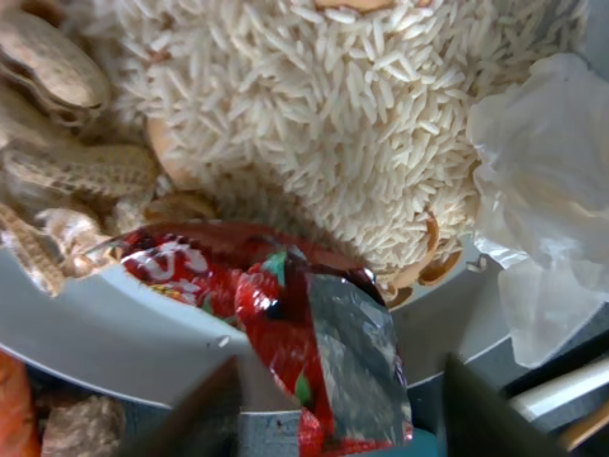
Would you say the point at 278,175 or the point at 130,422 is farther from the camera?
the point at 130,422

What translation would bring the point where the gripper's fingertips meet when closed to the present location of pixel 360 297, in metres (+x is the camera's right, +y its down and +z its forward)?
(0.006, -0.017, 0.006)

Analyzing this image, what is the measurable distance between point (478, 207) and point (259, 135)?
0.215 ft

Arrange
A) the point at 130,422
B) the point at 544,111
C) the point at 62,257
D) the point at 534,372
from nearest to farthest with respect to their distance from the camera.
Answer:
the point at 544,111
the point at 62,257
the point at 130,422
the point at 534,372

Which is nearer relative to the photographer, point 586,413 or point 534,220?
point 534,220

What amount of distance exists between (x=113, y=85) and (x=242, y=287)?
0.159 feet

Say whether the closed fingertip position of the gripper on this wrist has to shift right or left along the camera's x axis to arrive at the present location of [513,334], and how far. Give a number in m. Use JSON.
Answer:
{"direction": "right", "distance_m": 0.047}

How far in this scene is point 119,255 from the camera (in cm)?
9.6

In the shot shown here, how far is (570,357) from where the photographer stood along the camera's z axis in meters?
0.181

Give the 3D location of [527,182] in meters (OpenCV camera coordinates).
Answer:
(0.048, -0.010, 0.084)

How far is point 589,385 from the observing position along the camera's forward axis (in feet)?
0.599

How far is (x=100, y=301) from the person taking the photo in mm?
134

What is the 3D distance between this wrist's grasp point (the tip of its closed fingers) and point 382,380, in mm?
10

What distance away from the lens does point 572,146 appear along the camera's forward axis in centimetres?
7.9

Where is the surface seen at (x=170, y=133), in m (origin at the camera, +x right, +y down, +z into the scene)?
(-0.028, -0.020, 0.089)

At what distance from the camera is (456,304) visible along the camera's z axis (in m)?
0.144

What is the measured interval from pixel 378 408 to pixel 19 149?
0.094 metres

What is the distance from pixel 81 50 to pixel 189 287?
51 mm

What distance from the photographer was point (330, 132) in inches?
3.50

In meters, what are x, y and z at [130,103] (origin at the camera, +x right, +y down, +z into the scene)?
(-0.036, -0.026, 0.088)

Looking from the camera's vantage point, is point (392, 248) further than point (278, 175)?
Yes

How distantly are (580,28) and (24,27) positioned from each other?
0.397ft

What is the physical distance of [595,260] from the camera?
0.251 feet

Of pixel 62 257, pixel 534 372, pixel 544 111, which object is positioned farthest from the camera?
pixel 534 372

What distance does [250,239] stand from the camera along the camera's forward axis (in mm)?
90

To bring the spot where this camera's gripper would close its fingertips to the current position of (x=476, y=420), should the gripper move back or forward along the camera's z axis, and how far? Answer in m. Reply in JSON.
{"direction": "back", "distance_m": 0.032}

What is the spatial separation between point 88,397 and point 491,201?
14.5cm
